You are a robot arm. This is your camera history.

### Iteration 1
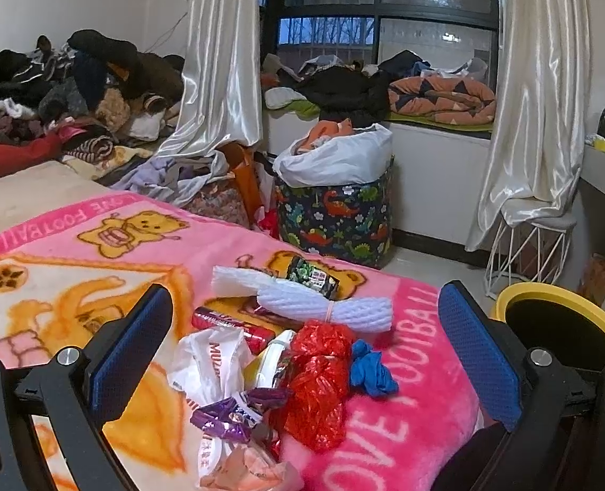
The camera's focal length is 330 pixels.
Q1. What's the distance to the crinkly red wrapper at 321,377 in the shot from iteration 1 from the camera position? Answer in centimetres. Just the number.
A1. 27.2

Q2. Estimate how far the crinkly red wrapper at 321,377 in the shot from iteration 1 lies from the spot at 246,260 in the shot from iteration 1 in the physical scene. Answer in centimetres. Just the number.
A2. 26.9


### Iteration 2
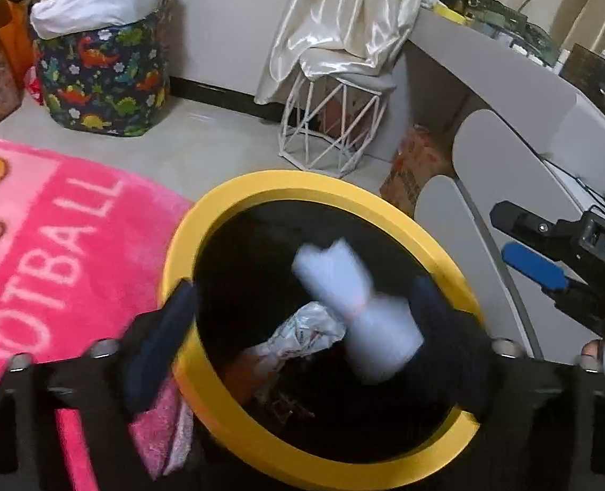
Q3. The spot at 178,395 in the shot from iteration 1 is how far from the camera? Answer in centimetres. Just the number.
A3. 26.5

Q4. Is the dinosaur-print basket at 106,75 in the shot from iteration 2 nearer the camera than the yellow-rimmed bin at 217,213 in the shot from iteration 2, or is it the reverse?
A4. yellow-rimmed bin

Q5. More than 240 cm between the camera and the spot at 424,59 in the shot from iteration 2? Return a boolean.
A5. false

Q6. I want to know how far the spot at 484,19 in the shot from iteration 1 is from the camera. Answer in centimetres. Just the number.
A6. 151.2

